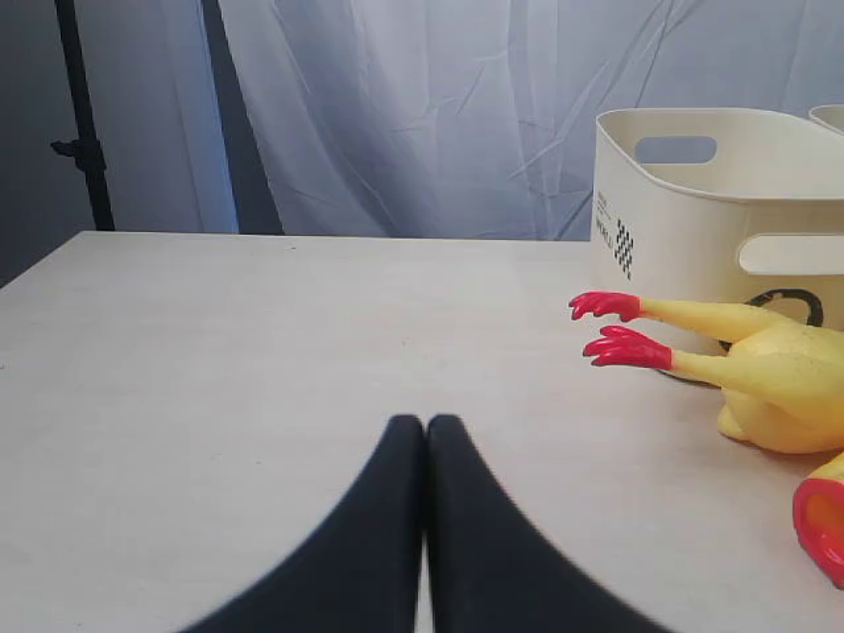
* **finger-to-red feet located at column 621, row 331 gap (cm):** 26.6
